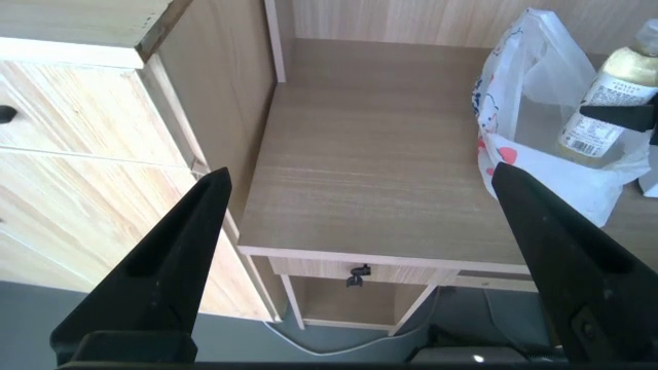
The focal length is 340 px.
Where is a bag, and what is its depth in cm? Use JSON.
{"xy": [533, 82], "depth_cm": 57.9}
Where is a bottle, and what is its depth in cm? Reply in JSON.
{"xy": [624, 85], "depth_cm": 38.7}
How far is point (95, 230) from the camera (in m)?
0.560
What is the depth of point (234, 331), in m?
1.043
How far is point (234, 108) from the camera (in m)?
0.453
